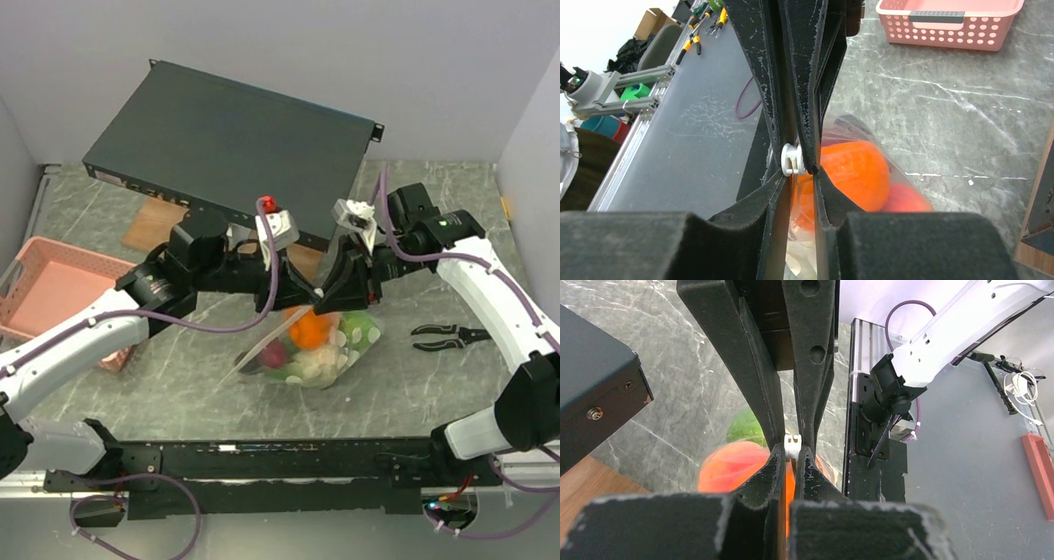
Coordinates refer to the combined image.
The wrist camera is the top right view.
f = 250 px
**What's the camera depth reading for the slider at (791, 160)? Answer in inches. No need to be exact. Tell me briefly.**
Looking through the camera, the slider at (791, 160) is about 5 inches away.

